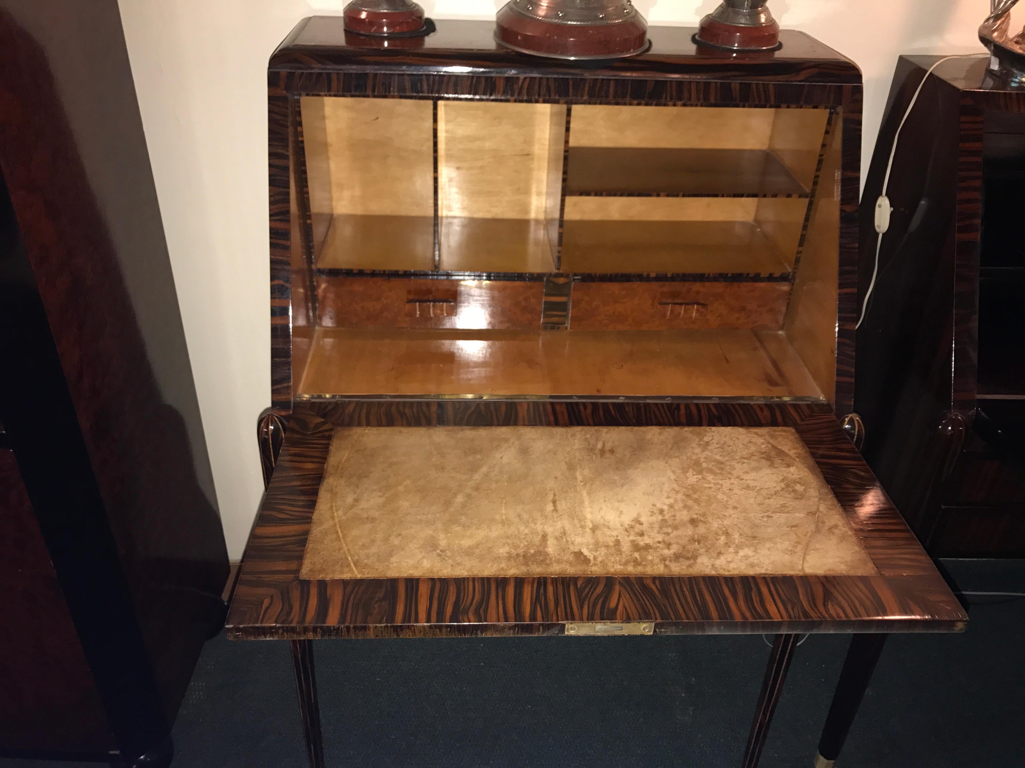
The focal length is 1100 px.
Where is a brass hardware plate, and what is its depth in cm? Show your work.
Pixel: (609, 628)
Edge pixels: (566, 629), (654, 628)
Size in the image = √((654 - 566)² + (629 - 628)²) = 88 px
Real size ≈ 9.4 cm
Distance = focal length × real size / size in the image = 1100 × 9.4 / 88 = 117.5 cm
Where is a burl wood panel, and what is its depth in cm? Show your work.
Pixel: (586, 595)
Edge pixels: (248, 549), (924, 554)
Size in the image = √((924 - 248)² + (554 - 549)²) = 676 px
Real size ≈ 74.0 cm
Distance = focal length × real size / size in the image = 1100 × 74.0 / 676 = 120.4 cm
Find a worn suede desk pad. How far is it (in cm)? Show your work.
Pixel: (575, 505)
Edge pixels: (317, 501), (842, 513)
Size in the image = √((842 - 317)² + (513 - 501)²) = 525 px
Real size ≈ 62.6 cm
Distance = focal length × real size / size in the image = 1100 × 62.6 / 525 = 131.2 cm
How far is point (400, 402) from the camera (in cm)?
146.9
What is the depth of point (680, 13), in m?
1.598
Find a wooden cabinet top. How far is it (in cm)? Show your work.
Pixel: (495, 57)
Edge pixels: (278, 49), (856, 66)
Size in the image = √((856 - 278)² + (66 - 49)²) = 578 px
Real size ≈ 73.2 cm
Distance = focal length × real size / size in the image = 1100 × 73.2 / 578 = 139.3 cm
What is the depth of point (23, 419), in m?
1.371
